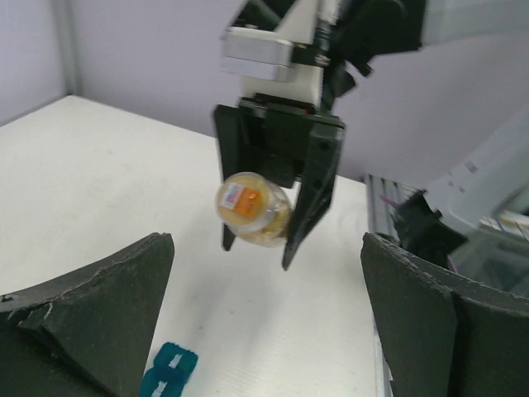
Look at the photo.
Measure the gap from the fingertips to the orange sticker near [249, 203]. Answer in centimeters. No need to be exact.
7 centimeters
